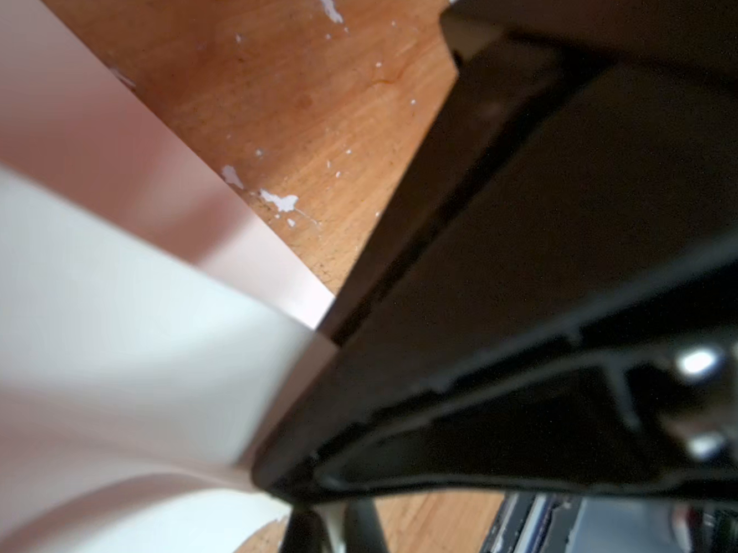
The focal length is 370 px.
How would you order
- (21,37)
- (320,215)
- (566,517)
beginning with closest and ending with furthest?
(21,37), (320,215), (566,517)

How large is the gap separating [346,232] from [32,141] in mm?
115

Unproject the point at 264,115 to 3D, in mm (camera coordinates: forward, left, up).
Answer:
(142, 42, 59)

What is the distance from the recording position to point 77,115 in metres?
0.099

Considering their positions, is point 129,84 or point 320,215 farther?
point 320,215

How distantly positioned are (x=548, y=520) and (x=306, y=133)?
322mm

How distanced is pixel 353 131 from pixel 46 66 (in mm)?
116

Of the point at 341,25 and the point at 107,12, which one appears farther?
the point at 341,25

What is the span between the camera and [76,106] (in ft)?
0.324

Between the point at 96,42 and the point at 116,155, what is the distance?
0.032m

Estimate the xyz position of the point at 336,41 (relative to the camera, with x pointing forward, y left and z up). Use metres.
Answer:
(0.168, 0.016, 0.099)

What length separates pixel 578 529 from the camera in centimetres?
35.2

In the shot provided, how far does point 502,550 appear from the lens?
0.265m

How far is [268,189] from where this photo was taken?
14.3 cm

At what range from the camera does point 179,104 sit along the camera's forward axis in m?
0.119

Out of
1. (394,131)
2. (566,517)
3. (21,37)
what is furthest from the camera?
(566,517)

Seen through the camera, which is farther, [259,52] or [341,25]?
[341,25]

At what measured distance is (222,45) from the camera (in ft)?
0.430

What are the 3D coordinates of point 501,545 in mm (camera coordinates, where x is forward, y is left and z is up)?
(264, -87, -171)

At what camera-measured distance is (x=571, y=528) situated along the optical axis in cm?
33.9

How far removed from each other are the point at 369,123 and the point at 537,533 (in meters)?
0.302

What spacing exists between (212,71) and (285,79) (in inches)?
1.24

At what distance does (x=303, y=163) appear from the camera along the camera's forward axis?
15.5cm
